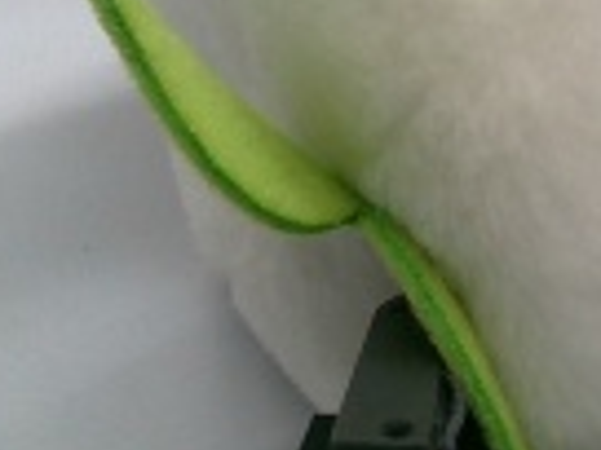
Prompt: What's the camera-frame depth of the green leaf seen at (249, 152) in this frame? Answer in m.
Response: 0.087 m

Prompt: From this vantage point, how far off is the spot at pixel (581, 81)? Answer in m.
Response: 0.098 m

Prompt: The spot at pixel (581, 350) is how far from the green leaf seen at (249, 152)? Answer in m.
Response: 0.034 m

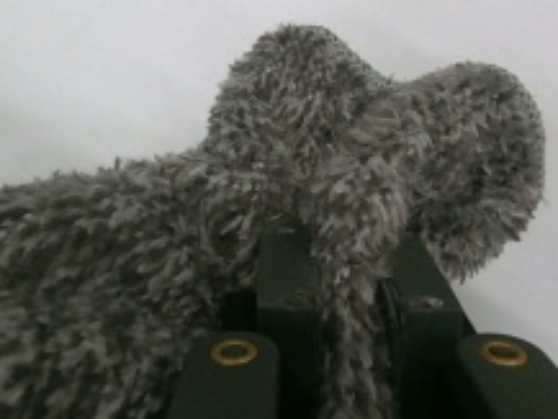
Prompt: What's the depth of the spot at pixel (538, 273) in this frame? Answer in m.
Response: 0.188 m

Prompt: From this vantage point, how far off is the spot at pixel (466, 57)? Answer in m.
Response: 0.214 m

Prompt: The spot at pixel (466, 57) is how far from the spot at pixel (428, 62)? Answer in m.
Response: 0.015 m

